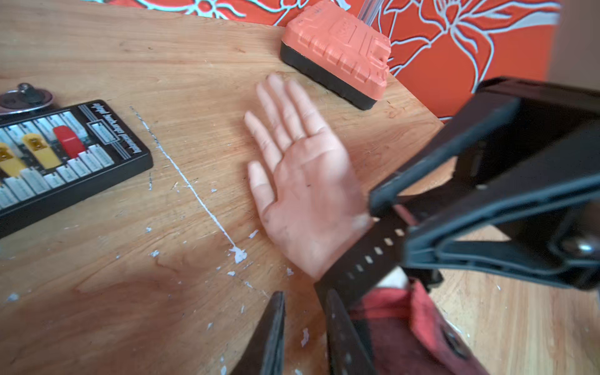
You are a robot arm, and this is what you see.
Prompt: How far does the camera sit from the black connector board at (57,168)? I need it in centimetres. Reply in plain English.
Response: The picture puts the black connector board at (57,168) at a depth of 13.8 cm.

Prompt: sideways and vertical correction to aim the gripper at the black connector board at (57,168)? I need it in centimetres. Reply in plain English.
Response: In the plane normal to the approach direction, the tool must move to align with the black connector board at (57,168) by 16.2 cm to the left and 3.3 cm up.

